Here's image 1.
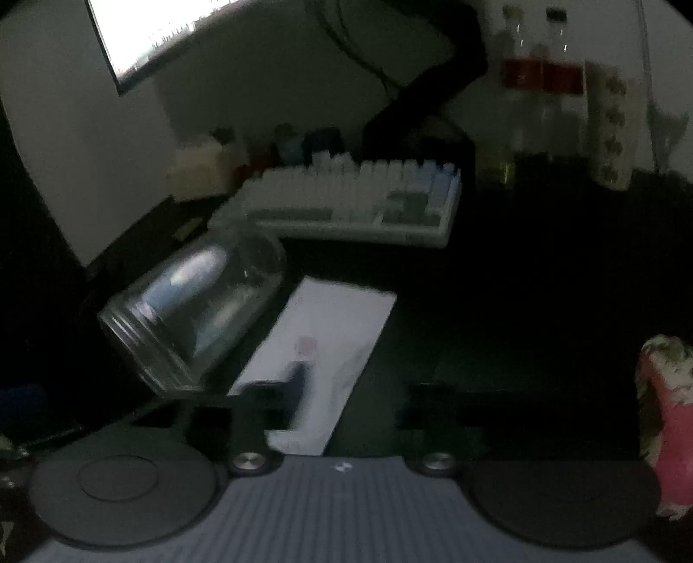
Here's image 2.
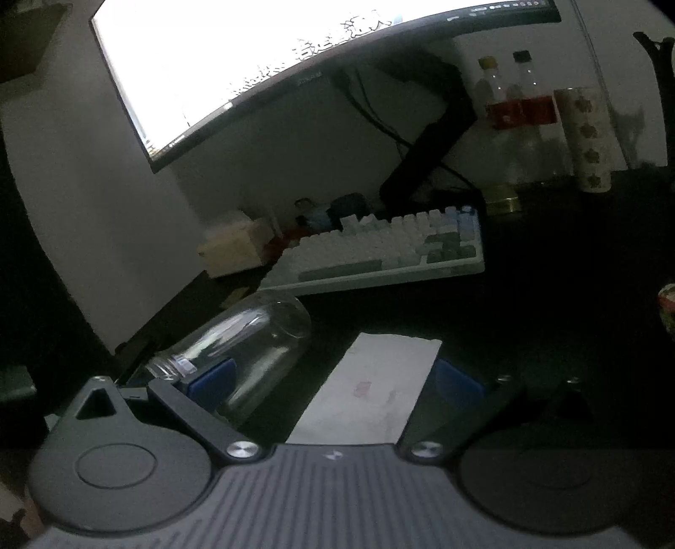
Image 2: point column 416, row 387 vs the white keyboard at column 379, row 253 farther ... the white keyboard at column 379, row 253
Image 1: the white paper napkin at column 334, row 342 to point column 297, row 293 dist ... 6.9 cm
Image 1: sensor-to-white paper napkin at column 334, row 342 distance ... 23.1 cm
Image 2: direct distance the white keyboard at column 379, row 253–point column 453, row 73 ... 35.0 cm
